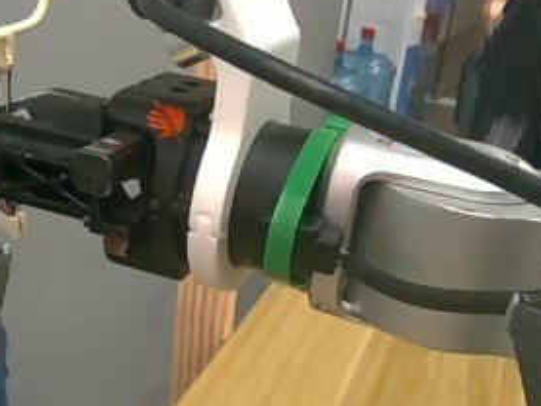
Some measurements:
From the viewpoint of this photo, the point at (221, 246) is 23.6 centimetres away.
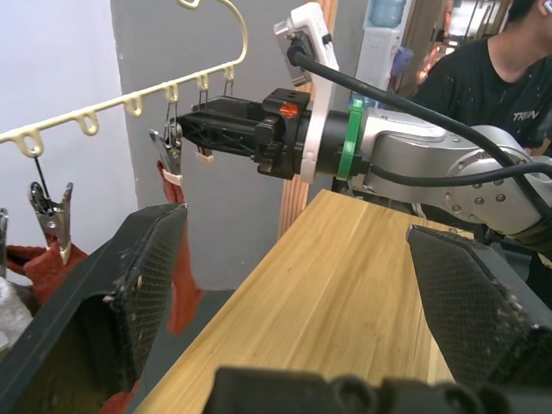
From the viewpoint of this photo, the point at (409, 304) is 42.5 centimetres away.
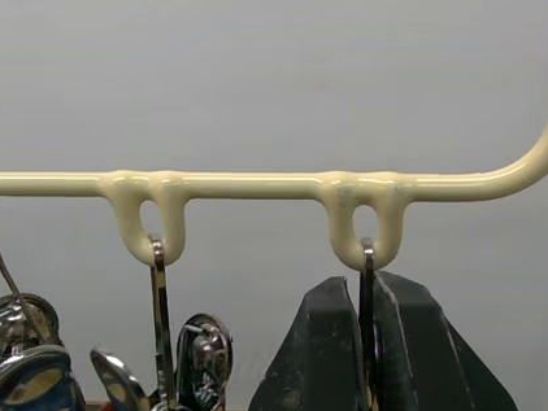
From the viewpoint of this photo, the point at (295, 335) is 7.8 centimetres away.
